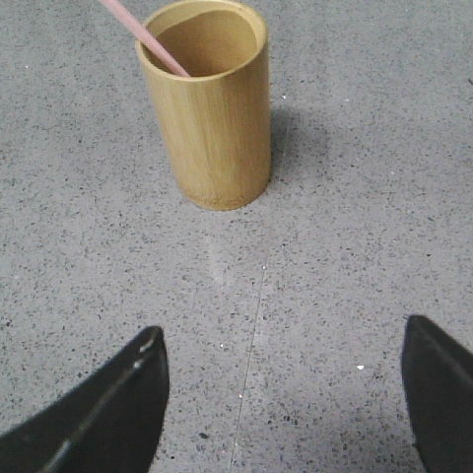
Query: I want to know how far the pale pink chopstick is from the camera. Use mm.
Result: Around 289 mm.
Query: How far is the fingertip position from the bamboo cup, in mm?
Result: 212 mm from the fingertips.
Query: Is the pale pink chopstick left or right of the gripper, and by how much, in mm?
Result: For the pale pink chopstick: 85 mm left.
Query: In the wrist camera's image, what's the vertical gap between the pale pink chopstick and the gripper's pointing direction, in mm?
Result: 75 mm up.
